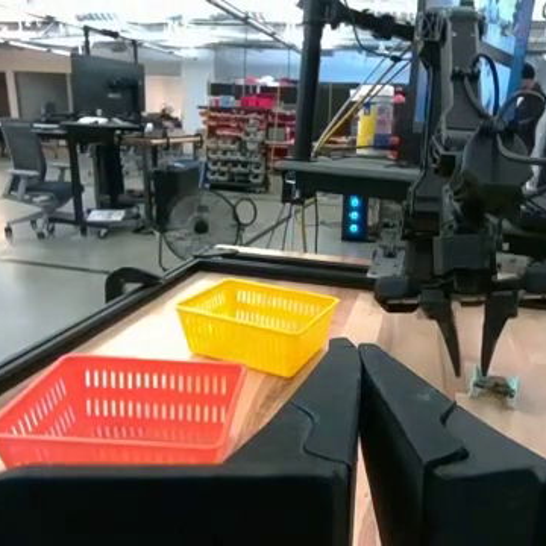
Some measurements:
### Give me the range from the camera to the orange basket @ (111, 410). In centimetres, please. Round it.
The depth is 42 centimeters.

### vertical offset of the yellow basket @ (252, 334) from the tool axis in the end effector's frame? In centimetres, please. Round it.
Move the gripper 18 centimeters down.

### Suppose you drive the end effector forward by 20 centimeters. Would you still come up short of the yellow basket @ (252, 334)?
yes

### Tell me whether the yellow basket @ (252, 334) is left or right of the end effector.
From what I can see, left.

